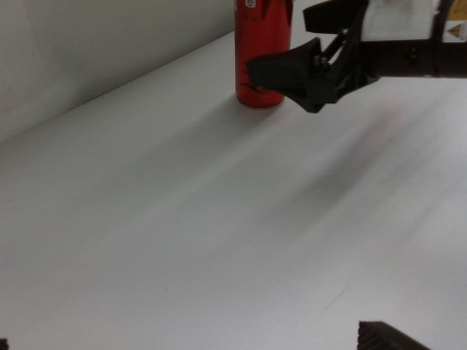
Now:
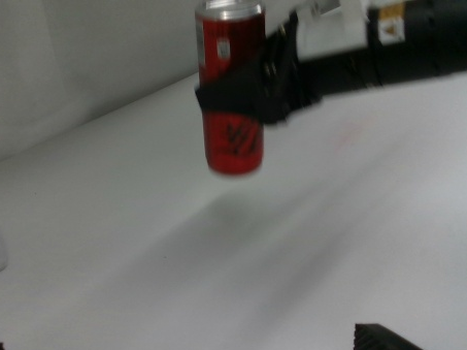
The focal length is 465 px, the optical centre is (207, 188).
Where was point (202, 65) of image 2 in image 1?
moved
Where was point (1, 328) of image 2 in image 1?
out of view
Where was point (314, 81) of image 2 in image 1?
moved
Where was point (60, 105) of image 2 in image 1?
[41, 89]
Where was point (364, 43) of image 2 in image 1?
moved
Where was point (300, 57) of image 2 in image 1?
moved
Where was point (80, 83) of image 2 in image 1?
[65, 61]
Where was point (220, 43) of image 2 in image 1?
moved
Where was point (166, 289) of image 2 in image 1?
[166, 339]
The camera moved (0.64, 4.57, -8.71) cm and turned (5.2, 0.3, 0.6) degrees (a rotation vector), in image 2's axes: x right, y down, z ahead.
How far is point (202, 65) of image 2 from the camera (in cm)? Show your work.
Same point in image 1: it moved, so can't triangulate
Depth ≈ 33.9 cm
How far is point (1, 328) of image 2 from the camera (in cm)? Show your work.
Same point in image 1: out of view, so can't triangulate
Depth ≈ 38.7 cm
